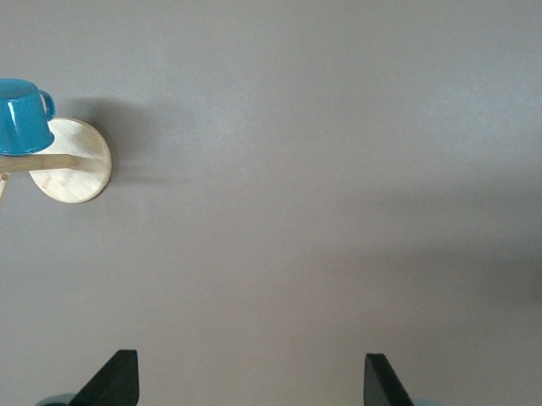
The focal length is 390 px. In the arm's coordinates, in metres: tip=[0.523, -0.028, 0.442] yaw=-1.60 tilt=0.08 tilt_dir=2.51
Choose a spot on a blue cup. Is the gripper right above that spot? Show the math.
Blue cup: pixel (16, 116)
Going straight down, the gripper lands at: (282, 226)
Error right in the picture ≈ -0.303 m
Error up in the picture ≈ 0.154 m
Picture right, in the arm's axes = (cos(yaw), sin(yaw)) = (cos(-1.60), sin(-1.60)) = (-0.029, -1.000)
Picture up, in the arm's axes = (-sin(yaw), cos(yaw)) = (1.000, -0.029)
Move = error right · picture right + error up · picture up = -0.303 · (-0.029, -1.000) + 0.154 · (1.000, -0.029) = (0.163, 0.299) m
Target = tip + move = (0.523, -0.028) + (0.163, 0.299) = (0.686, 0.271) m
Length of the move = √(0.163² + 0.299²) = 0.341 m
Lined up (within 0.02 m)? 0.341 ≥ 0.02, so no
